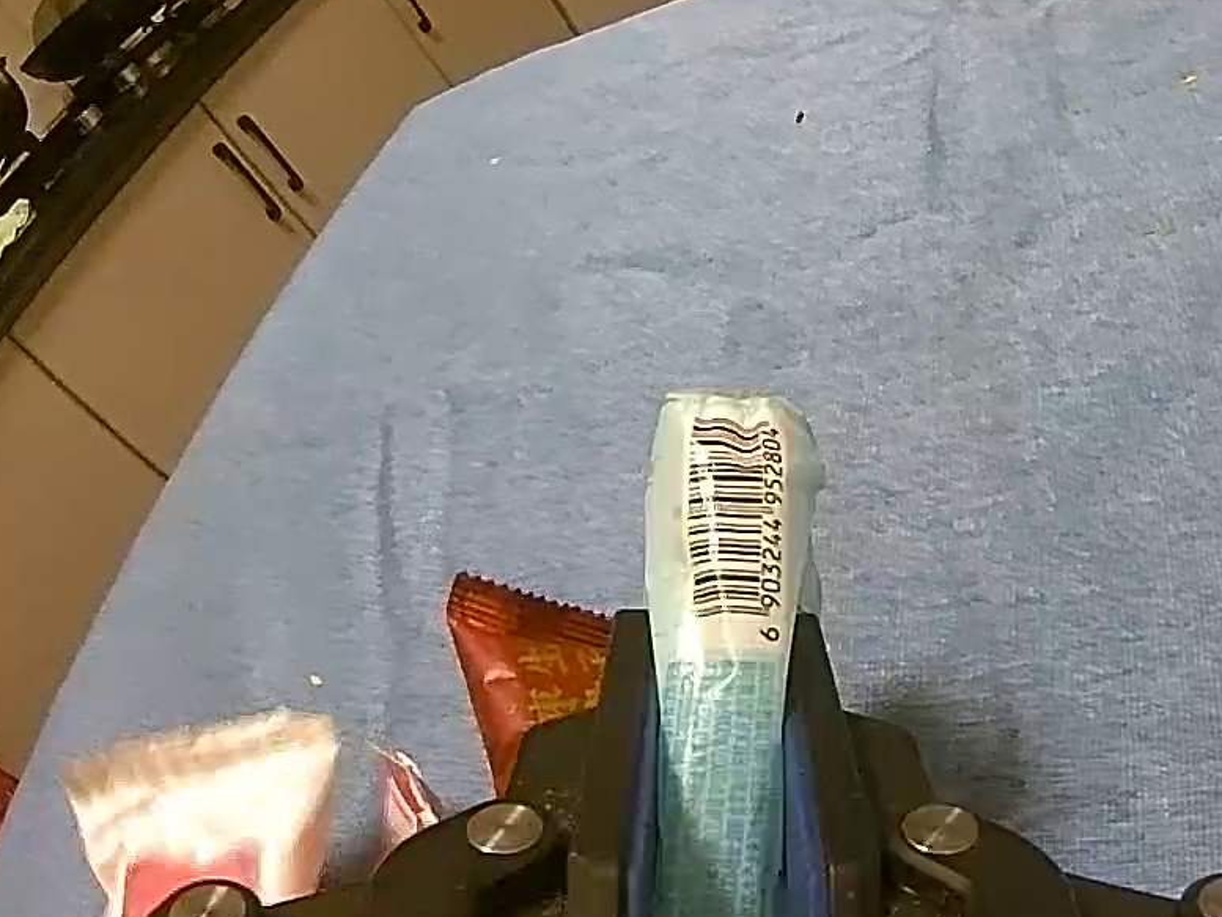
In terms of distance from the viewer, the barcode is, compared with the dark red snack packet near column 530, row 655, closer.
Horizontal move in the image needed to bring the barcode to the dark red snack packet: left.
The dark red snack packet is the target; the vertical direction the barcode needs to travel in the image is down.
